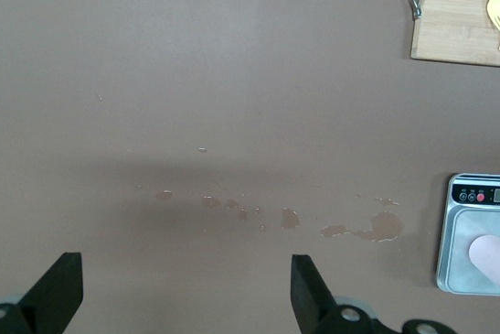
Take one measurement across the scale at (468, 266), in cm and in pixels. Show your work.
Real size ≈ 19.5 cm
Edges: (468, 174), (468, 294)
Size in pixels = 294 - 174 = 120 px
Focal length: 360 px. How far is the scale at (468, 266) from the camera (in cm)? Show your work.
Distance from the camera = focal length × real size / size in pixels = 360 × 19.5 / 120 = 58.5 cm
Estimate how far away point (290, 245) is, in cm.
59.2
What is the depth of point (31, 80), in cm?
54.7
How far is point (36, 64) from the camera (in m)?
0.544
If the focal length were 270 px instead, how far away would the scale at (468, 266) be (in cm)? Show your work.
Distance from the camera = focal length × real size / size in pixels = 270 × 19.5 / 120 = 43.9 cm
